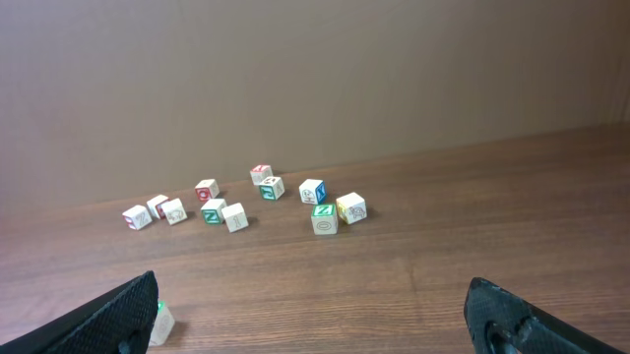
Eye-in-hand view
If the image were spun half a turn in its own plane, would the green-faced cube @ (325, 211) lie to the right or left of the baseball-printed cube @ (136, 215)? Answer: left
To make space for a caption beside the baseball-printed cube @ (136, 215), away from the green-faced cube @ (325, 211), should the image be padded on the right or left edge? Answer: left
